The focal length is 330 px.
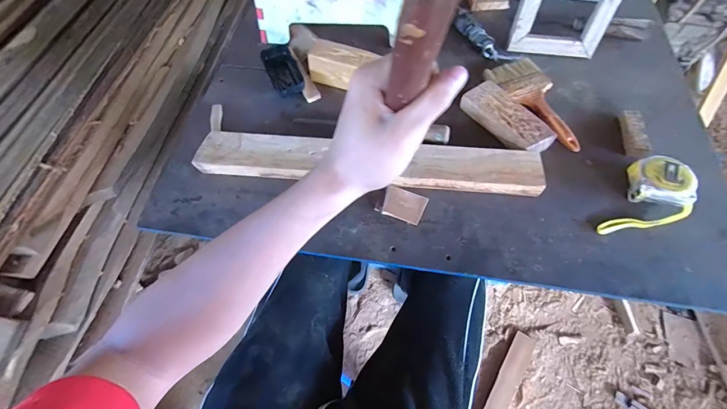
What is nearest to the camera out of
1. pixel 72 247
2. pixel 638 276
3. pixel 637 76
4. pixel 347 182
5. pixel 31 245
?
pixel 347 182

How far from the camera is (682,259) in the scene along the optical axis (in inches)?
16.25

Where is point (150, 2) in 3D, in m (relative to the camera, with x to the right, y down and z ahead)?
(-0.833, -0.789, 1.305)

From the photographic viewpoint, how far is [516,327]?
1.075m

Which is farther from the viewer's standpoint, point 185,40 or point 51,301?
point 185,40

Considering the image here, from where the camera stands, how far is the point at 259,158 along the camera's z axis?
475mm

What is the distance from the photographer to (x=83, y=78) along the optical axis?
1.116 metres

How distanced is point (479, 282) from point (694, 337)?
101.0 cm

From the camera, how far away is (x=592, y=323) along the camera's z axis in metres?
1.086

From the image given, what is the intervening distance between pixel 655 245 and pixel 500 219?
0.639 ft

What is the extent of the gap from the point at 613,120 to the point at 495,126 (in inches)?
7.42

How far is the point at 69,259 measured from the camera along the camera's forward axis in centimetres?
105.3

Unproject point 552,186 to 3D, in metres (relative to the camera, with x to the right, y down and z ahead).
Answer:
(0.262, -0.025, 0.461)

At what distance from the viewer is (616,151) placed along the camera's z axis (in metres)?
0.485

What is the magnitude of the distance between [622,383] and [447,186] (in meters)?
1.019

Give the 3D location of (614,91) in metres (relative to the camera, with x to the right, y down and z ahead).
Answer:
(0.408, -0.183, 0.541)

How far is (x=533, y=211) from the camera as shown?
44.8 cm

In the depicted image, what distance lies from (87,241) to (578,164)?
1377mm

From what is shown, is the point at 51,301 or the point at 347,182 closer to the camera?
the point at 347,182

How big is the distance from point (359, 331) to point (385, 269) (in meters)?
0.217

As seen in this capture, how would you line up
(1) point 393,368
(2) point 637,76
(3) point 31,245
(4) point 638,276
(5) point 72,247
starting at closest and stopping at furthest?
(4) point 638,276
(1) point 393,368
(2) point 637,76
(3) point 31,245
(5) point 72,247

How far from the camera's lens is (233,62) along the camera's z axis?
0.597 meters

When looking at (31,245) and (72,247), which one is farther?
(72,247)
